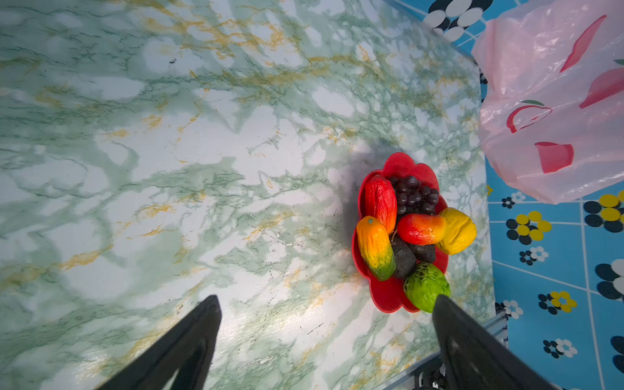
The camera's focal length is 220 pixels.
What width must the gripper clear to close on the red-yellow-green fruit at (373, 240)?
[a] 2.8cm
[b] 4.3cm
Answer: b
What's the depth of the red-yellow-green fruit at (373, 240) in this frame?
[a] 46.2cm
[b] 18.7cm
[c] 72.5cm
[d] 29.4cm
Answer: d
